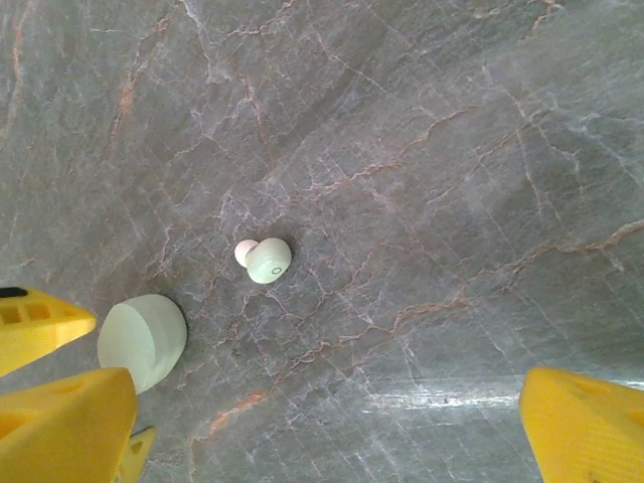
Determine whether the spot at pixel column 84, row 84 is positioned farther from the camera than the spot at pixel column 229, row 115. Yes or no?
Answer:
Yes.
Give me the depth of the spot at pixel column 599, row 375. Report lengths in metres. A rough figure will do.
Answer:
About 0.12m.
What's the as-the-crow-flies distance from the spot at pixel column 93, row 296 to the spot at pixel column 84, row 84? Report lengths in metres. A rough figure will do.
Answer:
About 0.13m.
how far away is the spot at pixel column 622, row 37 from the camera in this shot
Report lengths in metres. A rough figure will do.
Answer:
About 0.10m.
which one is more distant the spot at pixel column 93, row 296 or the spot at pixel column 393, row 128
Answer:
The spot at pixel column 93, row 296.
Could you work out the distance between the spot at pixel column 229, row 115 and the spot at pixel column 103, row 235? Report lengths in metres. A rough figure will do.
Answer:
About 0.13m.
